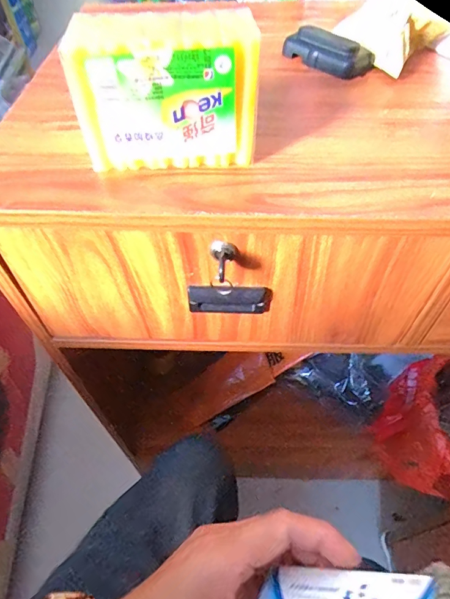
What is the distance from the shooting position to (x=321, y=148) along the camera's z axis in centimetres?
37.6

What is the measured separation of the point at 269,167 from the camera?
361 mm

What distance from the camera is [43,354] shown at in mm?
1033

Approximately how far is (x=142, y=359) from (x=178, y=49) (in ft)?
2.249

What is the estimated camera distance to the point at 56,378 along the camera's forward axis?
1.079m

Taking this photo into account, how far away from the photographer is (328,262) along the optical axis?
36.5cm

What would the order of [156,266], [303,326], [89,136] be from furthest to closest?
1. [303,326]
2. [156,266]
3. [89,136]

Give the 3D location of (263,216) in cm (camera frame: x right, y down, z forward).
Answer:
(3.1, -6.7, 31.9)

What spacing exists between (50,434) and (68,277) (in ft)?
2.940

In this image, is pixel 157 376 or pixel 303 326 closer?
pixel 303 326

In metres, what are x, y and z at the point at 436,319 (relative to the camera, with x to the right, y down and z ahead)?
(0.230, 0.022, 0.430)

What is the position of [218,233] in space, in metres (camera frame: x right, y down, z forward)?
(-0.005, -0.057, 0.337)

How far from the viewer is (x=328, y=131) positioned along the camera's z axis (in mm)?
393

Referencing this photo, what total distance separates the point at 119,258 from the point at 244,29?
212 mm

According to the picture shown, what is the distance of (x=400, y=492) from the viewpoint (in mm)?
959

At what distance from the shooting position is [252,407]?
94.0 centimetres

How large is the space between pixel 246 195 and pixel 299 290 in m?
0.115

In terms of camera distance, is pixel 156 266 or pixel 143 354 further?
pixel 143 354

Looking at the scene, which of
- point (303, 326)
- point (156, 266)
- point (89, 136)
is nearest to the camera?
point (89, 136)

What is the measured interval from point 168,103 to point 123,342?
11.10 inches

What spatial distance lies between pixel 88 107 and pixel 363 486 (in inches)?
39.18

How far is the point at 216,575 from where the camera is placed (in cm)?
20.6
